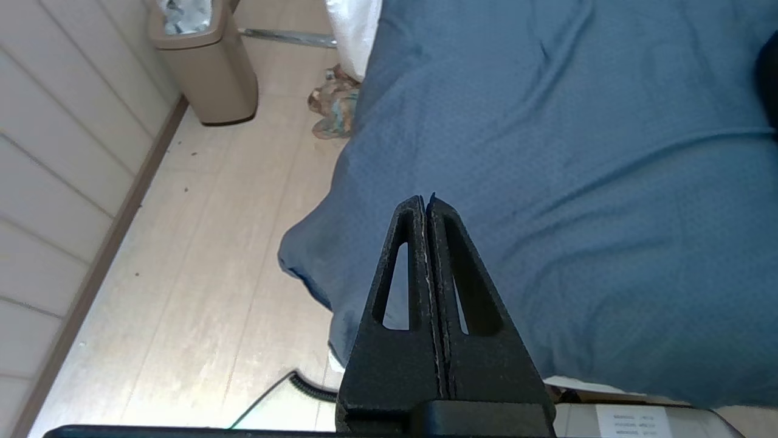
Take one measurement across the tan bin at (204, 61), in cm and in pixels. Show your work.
True size ≈ 22.2 cm
Endpoints: (172, 74), (244, 47)
Size in pixels = √((244 - 172)² + (74 - 47)²) = 77 px
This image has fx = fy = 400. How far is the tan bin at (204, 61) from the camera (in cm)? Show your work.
Depth = focal length × true size / size in pixels = 400 × 22.2 / 77 = 115.3 cm
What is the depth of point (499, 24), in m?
0.480
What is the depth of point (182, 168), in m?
1.291
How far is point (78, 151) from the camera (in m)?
1.035
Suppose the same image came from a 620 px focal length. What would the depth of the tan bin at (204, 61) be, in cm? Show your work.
Depth = focal length × true size / size in pixels = 620 × 22.2 / 77 = 178.8 cm
